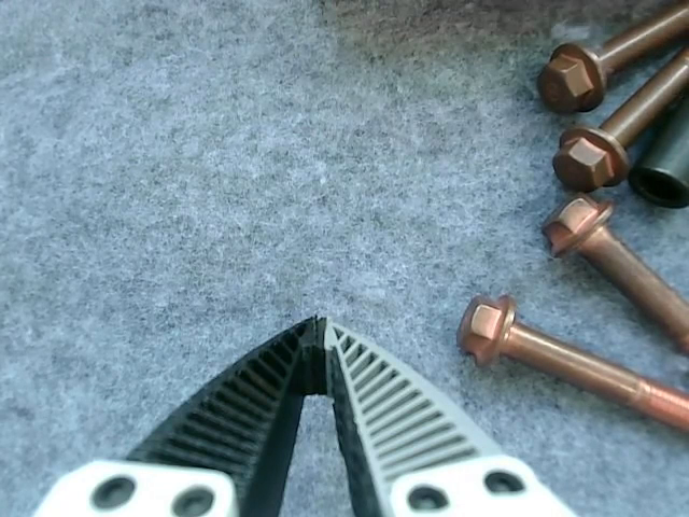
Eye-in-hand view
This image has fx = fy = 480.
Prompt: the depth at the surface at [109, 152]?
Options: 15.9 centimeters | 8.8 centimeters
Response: 15.9 centimeters

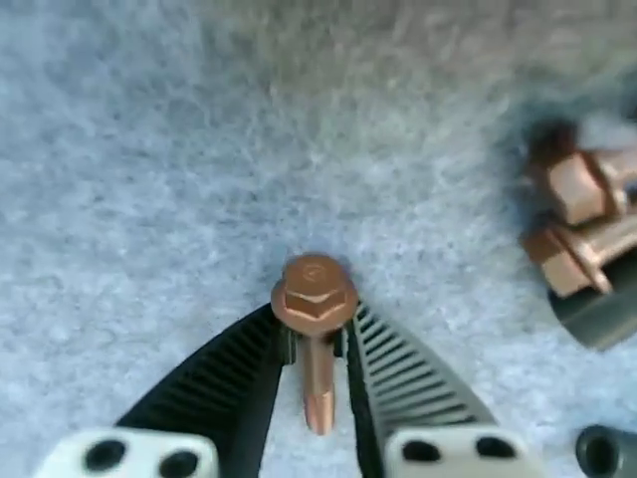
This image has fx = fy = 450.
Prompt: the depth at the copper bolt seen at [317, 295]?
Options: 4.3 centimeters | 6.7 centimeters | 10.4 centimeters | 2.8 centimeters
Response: 10.4 centimeters

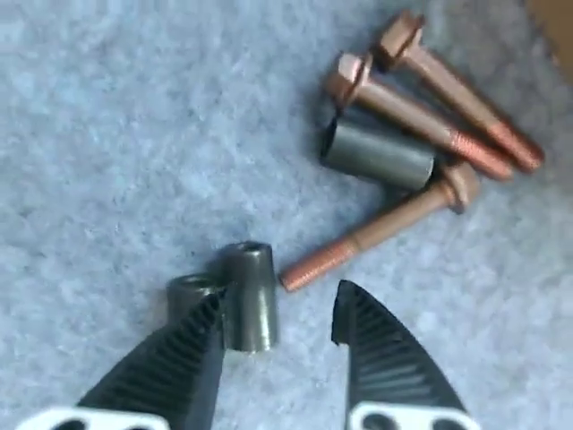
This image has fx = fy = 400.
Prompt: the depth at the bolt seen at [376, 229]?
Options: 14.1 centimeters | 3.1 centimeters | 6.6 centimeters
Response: 14.1 centimeters

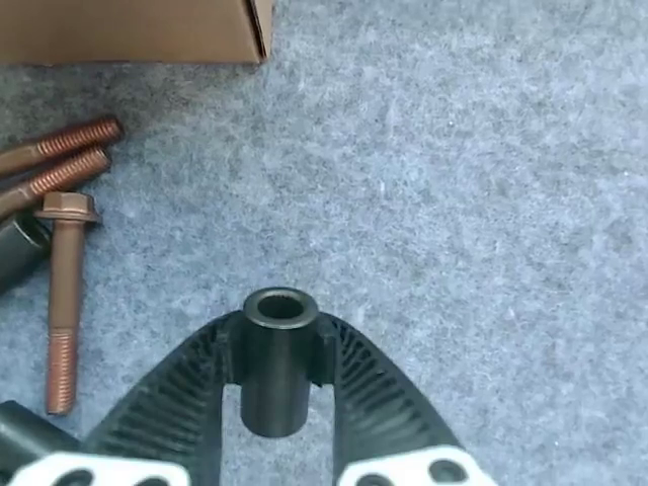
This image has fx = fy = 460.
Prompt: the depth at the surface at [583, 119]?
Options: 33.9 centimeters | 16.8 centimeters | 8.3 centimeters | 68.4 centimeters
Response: 16.8 centimeters

